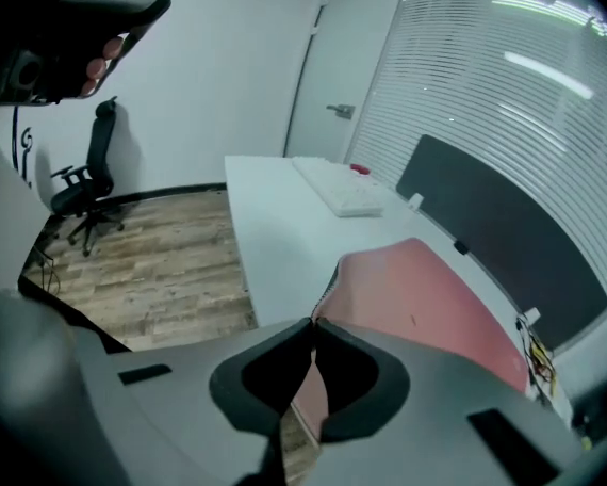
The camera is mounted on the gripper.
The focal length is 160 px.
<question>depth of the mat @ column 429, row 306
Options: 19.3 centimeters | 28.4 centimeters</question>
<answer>19.3 centimeters</answer>
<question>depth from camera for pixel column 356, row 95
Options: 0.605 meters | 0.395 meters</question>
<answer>0.605 meters</answer>
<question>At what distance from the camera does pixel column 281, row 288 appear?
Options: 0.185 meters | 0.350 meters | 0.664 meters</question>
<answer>0.185 meters</answer>
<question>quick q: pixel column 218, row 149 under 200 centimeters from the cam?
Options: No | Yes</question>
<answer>Yes</answer>
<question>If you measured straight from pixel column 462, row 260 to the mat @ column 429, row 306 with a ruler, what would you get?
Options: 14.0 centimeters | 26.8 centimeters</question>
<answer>26.8 centimeters</answer>
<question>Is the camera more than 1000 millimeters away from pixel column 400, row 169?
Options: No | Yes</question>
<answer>No</answer>
